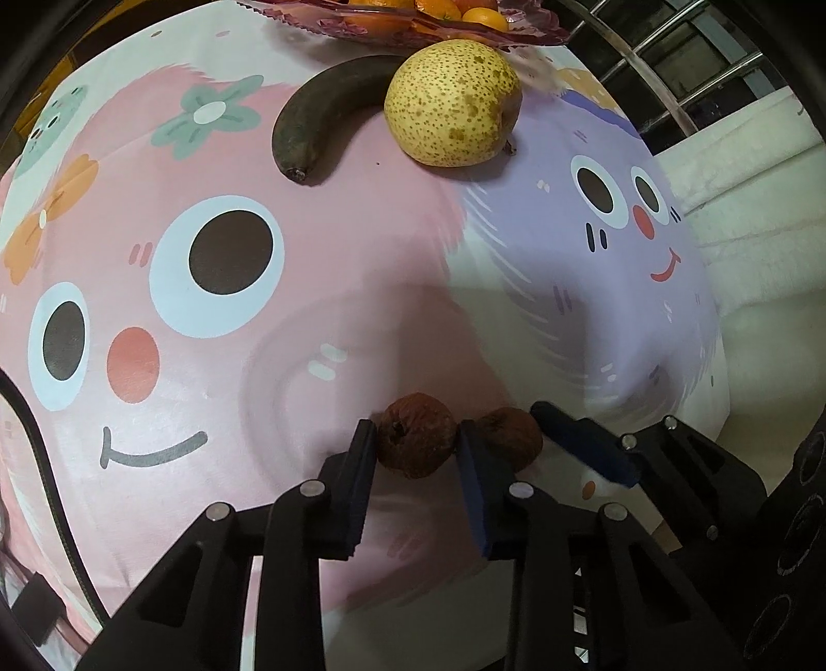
**quick one: x, y, z of the blackened banana from the camera in centimetres? axes x right, y down, z forward.**
-3.1, -13.1, 11.6

**What is the position of the yellow pear expressed in the camera frame? Axes: x right, y down, z forward. Answer in centimetres.**
1.7, -10.1, 9.8

